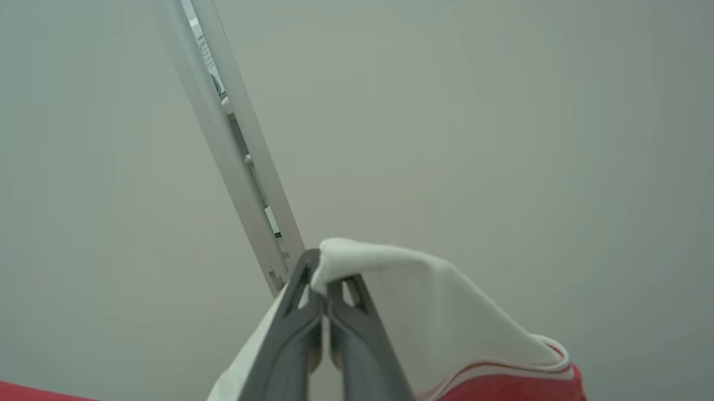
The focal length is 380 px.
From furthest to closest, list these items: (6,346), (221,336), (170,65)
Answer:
(6,346) > (221,336) > (170,65)

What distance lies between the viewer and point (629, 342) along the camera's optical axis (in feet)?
1.658

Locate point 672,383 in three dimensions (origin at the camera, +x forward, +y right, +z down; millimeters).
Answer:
(506, 408, 238)

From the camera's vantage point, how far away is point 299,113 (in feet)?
1.702

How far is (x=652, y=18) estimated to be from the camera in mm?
448

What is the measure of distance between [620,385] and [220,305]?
1.900 feet

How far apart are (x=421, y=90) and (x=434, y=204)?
0.472 feet

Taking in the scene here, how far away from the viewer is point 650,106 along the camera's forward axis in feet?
1.517

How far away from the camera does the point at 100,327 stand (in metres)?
0.631

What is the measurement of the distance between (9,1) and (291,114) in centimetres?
48.1

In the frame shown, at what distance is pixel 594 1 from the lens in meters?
0.452

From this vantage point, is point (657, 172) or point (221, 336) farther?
point (221, 336)

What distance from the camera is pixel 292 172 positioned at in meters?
0.535

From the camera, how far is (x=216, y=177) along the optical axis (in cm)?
54.9

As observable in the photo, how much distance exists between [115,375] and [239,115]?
55.1 centimetres

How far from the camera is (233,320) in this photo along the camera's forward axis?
59.0 cm

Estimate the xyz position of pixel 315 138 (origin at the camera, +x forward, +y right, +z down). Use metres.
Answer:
(0.521, -0.056, -0.084)

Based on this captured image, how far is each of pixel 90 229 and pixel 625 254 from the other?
2.568ft

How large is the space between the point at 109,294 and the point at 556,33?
764mm

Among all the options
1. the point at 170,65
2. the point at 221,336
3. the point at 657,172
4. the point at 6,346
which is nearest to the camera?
the point at 657,172

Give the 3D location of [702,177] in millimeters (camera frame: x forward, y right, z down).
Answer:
(466, 392, -26)

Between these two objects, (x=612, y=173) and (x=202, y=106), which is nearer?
(x=612, y=173)

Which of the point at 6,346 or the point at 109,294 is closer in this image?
the point at 109,294
